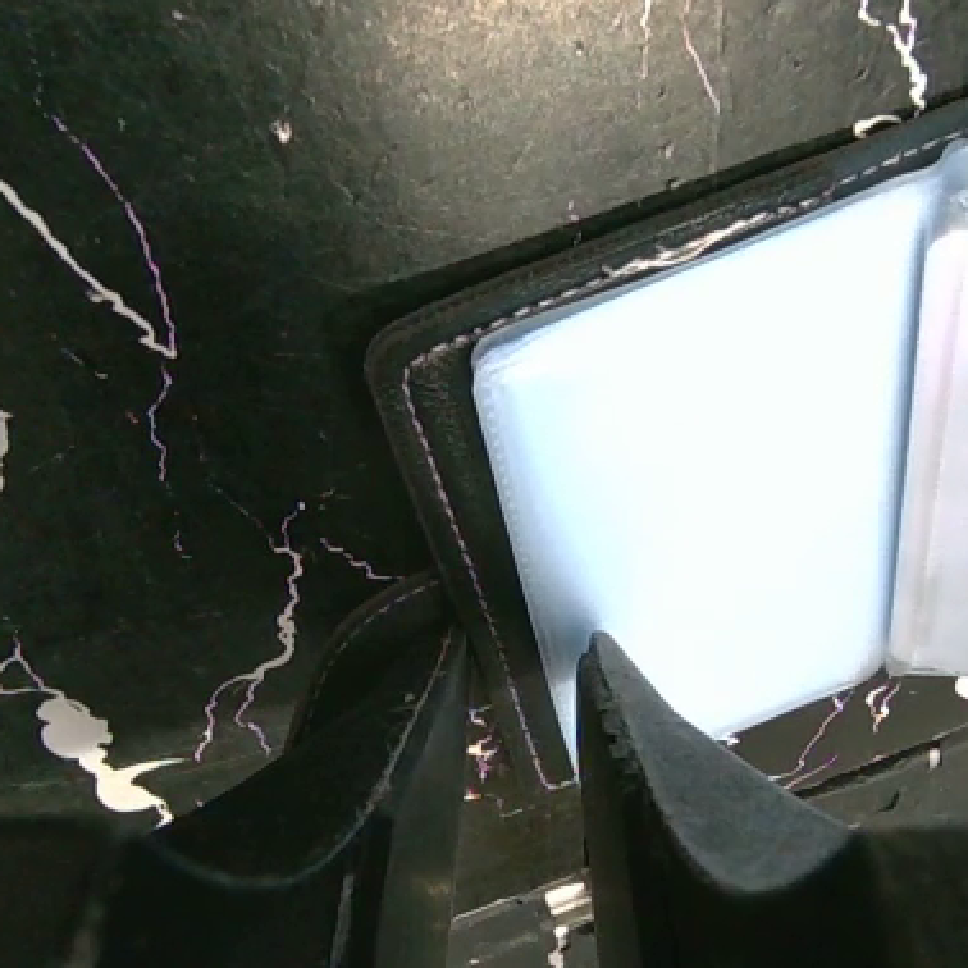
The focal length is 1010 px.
**How should I move, left or right, to get my gripper in line with the card holder at pixel [423, 354]?**
left

**Estimate how far from the lens the card holder at pixel [423, 354] is. (in millimeters) Leave out the unit.**
111

